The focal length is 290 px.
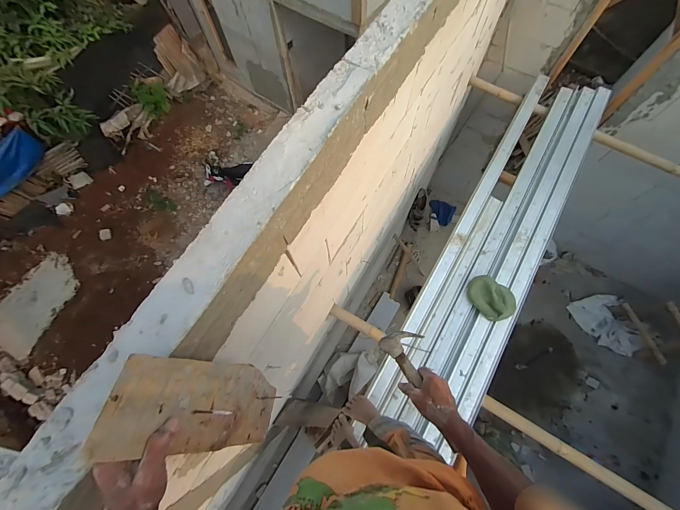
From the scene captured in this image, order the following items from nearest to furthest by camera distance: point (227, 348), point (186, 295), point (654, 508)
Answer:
point (186, 295) < point (227, 348) < point (654, 508)

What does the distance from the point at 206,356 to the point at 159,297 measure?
133 mm

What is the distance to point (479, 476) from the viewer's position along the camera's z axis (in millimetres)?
449

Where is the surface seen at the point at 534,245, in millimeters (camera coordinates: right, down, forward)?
(1074, -52, 1610)

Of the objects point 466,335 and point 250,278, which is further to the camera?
point 466,335

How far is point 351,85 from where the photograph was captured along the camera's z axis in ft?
1.666

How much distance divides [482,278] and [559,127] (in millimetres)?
1260

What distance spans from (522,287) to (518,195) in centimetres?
55.5

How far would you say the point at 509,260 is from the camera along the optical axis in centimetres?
157.1

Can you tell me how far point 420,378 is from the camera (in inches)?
23.26

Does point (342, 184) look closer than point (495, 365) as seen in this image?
Yes

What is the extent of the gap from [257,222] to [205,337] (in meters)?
0.185

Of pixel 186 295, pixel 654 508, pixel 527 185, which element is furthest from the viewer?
pixel 527 185

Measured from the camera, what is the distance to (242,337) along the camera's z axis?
0.587 metres

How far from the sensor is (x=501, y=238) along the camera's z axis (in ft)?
5.318

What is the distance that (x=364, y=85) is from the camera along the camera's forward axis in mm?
507

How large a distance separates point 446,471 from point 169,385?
408mm

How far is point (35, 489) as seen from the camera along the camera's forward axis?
12.83 inches

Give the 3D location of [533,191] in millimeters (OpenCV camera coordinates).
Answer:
(1142, -373, 1717)

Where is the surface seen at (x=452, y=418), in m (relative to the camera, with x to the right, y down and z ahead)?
(0.195, 0.282, 0.502)

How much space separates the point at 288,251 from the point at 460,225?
134.9 cm

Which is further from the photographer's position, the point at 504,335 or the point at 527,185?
the point at 527,185

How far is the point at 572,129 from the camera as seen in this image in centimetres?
189.6
